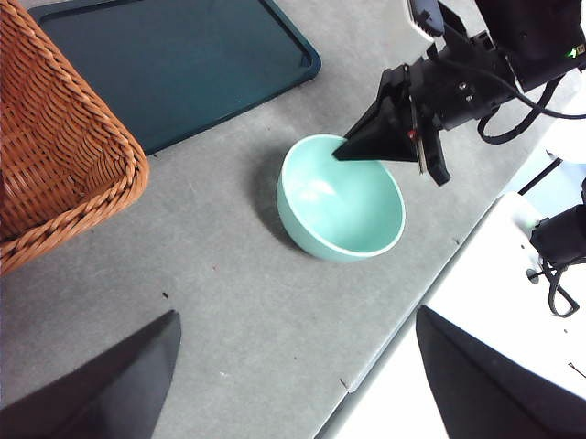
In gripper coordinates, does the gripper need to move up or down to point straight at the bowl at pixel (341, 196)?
down
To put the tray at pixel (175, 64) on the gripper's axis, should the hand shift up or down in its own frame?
up
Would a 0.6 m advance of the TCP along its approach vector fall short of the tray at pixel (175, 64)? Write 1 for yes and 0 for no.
0
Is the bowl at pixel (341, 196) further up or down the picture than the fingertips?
up
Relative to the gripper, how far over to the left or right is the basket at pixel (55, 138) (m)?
left 0.179 m
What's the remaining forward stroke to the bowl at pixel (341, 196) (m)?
around 0.296 m
